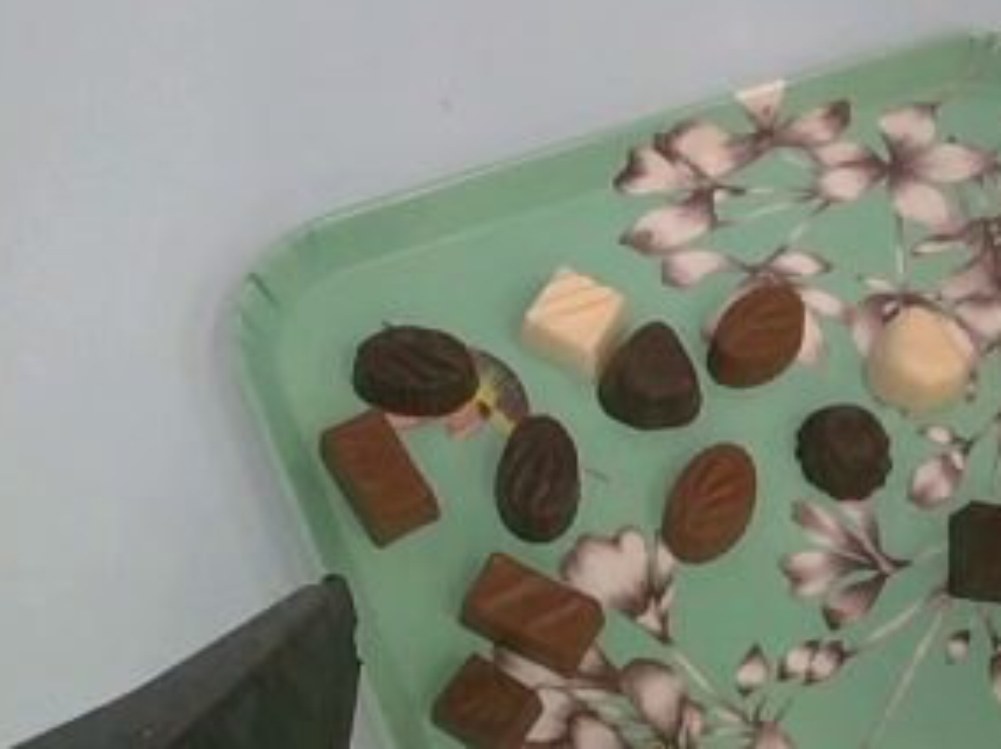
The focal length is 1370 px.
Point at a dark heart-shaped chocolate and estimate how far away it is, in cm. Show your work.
Location: (645, 386)
Endpoints: (618, 350), (690, 422)
Span in pixels = √((690 − 618)² + (422 − 350)²) = 102 px
Actual span ≈ 3.0 cm
Distance from the camera = focal length × actual span ÷ span in pixels = 1370 × 3.0 ÷ 102 = 40.3 cm
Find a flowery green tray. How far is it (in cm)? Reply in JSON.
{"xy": [957, 176], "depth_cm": 47.3}
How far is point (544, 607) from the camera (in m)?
0.366
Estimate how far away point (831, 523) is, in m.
0.402
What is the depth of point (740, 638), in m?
0.381
